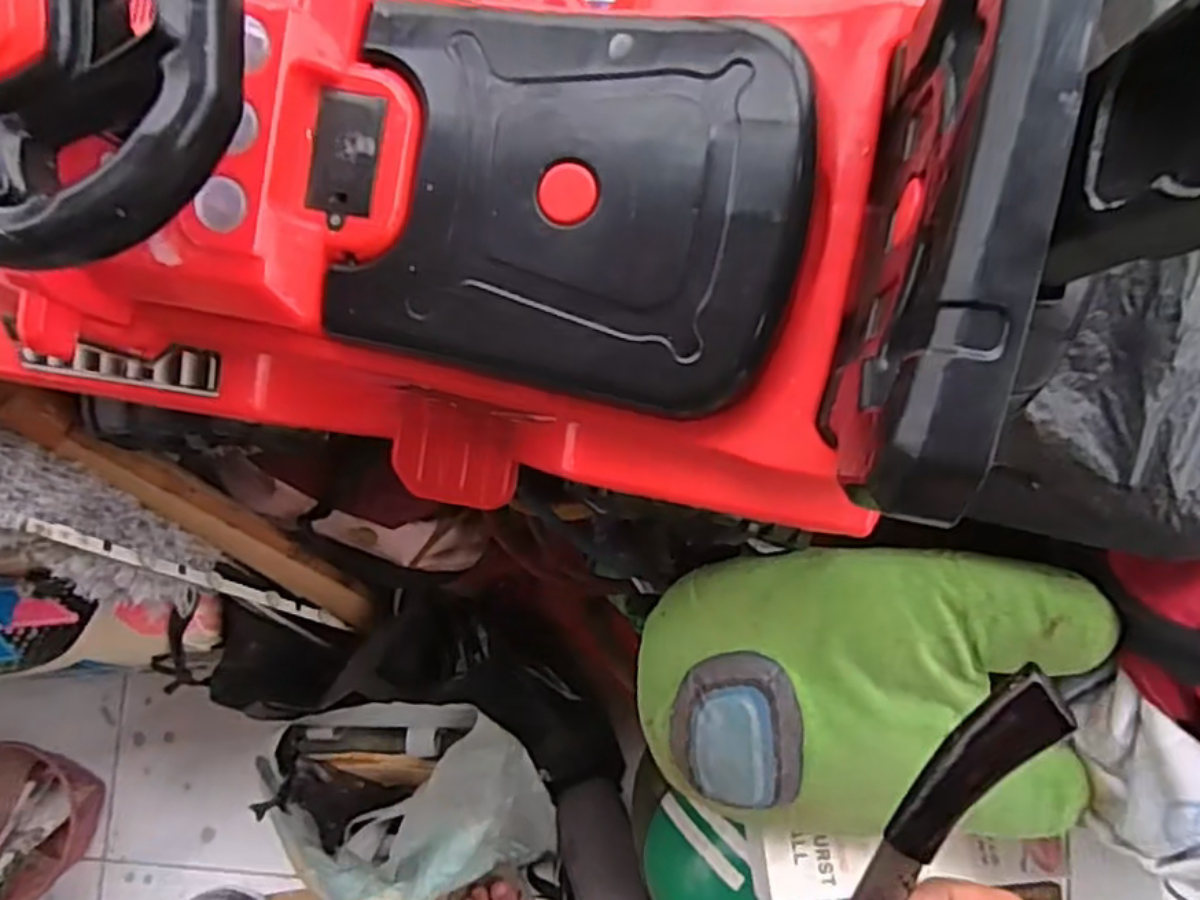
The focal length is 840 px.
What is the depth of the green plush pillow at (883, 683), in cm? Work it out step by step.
Endpoints: (636, 657), (1113, 657)
True span ~ 32.8 cm
Apparent span = 1113 - 636 = 477 px
Distance = focal length * true span / apparent span = 840 * 32.8 / 477 = 57.8 cm
